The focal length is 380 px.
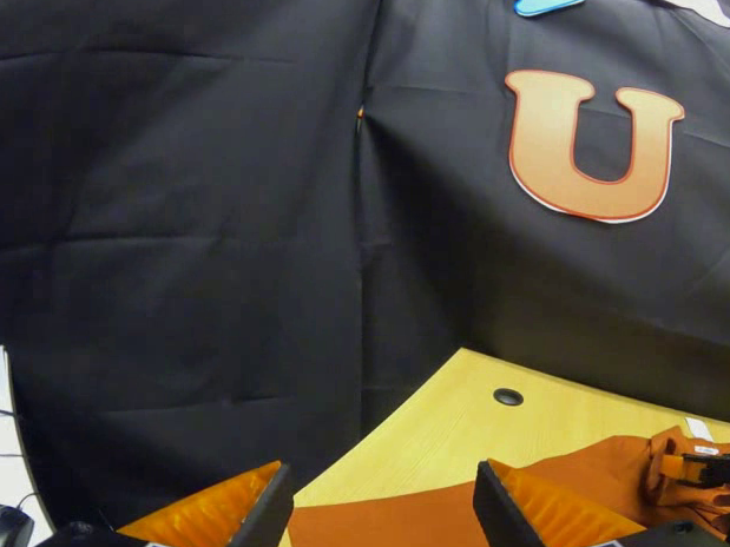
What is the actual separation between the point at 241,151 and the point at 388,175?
272 mm

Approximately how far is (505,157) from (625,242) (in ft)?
0.816

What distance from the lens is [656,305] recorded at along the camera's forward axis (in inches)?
18.21

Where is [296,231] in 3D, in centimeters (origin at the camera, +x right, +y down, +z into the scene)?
(-12.1, -8.6, 66.0)

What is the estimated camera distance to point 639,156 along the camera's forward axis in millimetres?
452

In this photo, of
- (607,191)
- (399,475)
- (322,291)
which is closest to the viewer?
(399,475)

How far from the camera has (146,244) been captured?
0.561m

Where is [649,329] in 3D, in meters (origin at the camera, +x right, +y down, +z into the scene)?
(0.457, 0.088, 0.476)

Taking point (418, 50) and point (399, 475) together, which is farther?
point (418, 50)

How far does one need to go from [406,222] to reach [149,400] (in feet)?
2.004

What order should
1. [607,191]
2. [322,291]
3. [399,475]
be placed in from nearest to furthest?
[399,475], [607,191], [322,291]

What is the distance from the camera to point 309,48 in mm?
606

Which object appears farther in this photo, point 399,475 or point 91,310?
point 91,310

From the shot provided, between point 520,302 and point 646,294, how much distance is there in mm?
221

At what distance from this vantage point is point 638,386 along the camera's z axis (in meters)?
0.516

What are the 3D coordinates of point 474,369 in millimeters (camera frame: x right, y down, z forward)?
(194, 191, 625)

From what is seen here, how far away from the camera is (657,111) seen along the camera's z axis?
1.375ft

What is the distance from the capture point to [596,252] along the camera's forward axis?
51.0 centimetres

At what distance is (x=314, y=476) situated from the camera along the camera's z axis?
731 mm

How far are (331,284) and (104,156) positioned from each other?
1.664 feet

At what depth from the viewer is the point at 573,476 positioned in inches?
13.24

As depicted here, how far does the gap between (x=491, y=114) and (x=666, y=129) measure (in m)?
0.306

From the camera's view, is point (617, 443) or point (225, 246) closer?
point (617, 443)
